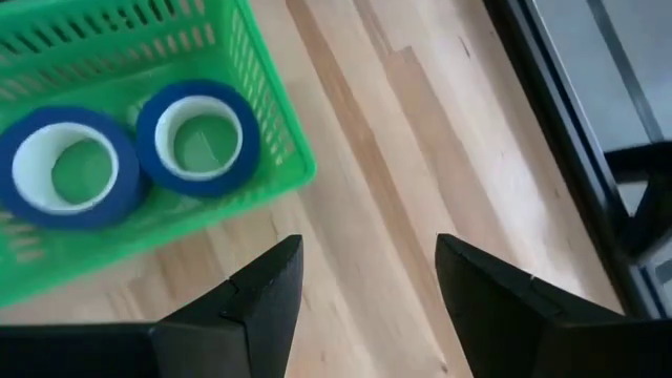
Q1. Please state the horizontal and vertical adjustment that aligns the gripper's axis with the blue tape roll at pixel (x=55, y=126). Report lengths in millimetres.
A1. Left: 147 mm; up: 28 mm.

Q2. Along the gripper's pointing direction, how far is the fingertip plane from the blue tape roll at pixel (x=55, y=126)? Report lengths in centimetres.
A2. 6.5 cm.

